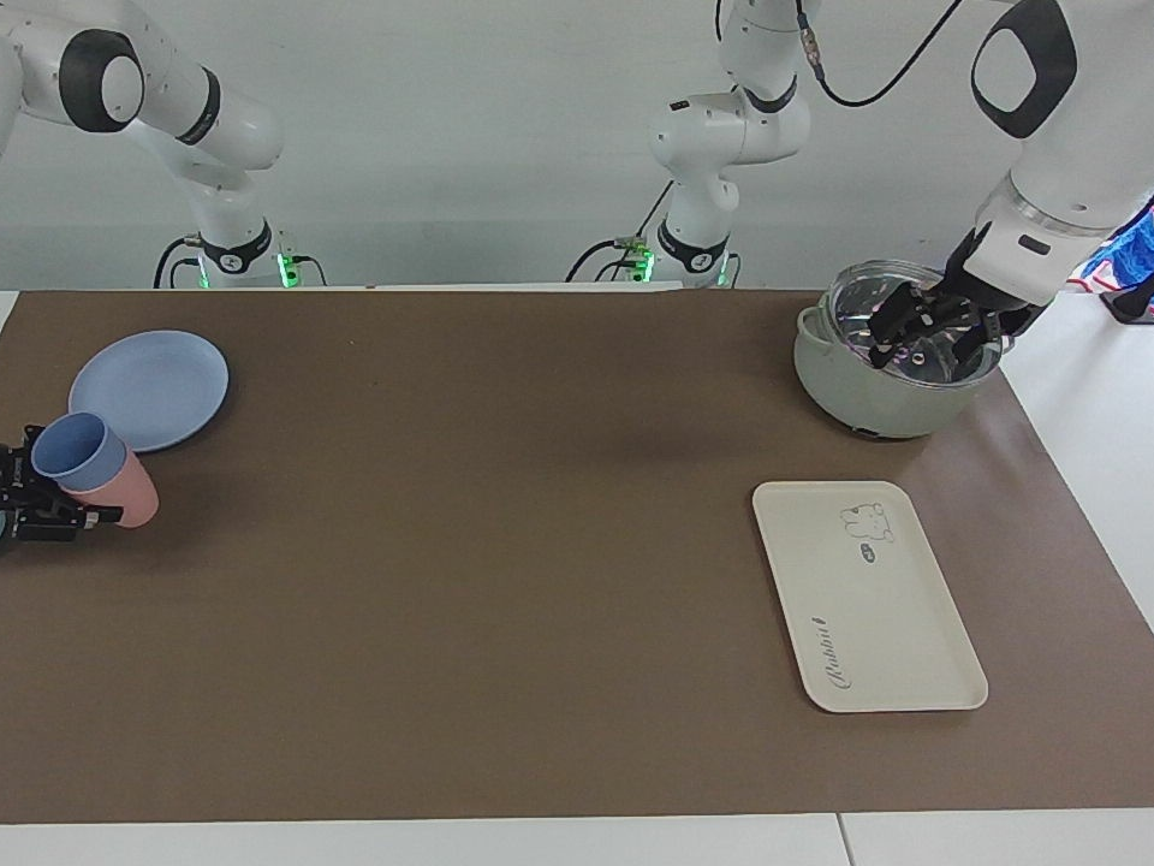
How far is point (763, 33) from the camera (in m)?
0.977
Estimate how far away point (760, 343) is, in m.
1.186
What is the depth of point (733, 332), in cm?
120.2
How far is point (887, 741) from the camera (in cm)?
83.8
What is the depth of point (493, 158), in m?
1.754
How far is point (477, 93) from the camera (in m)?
1.617
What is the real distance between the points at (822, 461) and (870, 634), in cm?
25.6
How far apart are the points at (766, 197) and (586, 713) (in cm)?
150.6
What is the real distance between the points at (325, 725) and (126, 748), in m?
0.218
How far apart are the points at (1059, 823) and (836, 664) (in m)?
0.260
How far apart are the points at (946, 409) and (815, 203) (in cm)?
108.7
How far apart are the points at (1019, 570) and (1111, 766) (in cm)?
23.9
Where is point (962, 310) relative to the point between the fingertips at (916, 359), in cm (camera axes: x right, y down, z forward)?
-1.1, -3.5, -8.6
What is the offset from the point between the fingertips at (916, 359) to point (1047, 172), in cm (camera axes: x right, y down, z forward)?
-2.9, -11.6, -20.7
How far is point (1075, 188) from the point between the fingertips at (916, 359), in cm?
24.1
